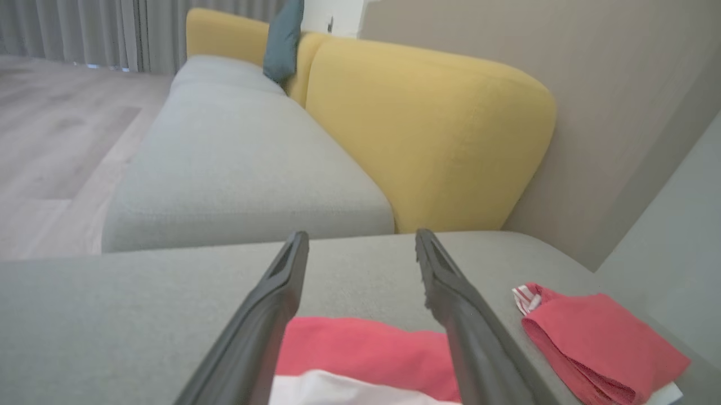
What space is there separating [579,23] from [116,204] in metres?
1.017

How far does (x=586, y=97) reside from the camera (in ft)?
1.977

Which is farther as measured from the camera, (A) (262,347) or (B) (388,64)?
(B) (388,64)

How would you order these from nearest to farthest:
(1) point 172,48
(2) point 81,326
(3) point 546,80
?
(2) point 81,326, (3) point 546,80, (1) point 172,48

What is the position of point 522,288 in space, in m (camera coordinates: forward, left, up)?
(0.350, -0.209, -0.096)

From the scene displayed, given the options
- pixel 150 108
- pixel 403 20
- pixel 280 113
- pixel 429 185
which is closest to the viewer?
pixel 429 185

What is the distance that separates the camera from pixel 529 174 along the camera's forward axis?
67.1 centimetres

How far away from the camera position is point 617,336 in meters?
0.307

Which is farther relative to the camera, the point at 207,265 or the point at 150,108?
the point at 150,108

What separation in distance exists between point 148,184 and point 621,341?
2.356 ft

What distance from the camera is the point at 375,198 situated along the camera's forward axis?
657 mm

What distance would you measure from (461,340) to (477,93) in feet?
1.872

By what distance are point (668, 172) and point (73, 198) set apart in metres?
1.717

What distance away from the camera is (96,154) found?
115.1 cm

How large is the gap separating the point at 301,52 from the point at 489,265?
1.500 meters

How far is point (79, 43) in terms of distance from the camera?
2366 mm

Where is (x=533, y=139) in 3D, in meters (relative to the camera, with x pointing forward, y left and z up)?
(0.603, -0.383, 0.169)

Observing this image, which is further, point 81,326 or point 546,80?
point 546,80

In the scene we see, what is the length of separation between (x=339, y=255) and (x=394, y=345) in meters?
0.215

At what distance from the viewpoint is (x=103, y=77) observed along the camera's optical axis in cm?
220.1

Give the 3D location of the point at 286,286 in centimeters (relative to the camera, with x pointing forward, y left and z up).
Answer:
(7.8, 2.1, -2.0)

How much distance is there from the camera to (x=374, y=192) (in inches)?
26.57

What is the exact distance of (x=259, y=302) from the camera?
2.85 inches
